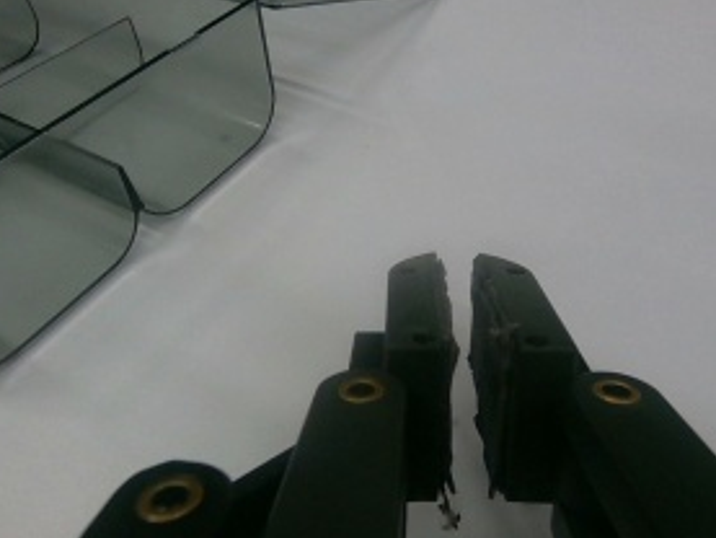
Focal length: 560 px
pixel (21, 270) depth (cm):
16.0
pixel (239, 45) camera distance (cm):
16.3
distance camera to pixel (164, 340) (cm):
14.4
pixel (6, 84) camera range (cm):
21.9
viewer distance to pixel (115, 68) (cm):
20.4
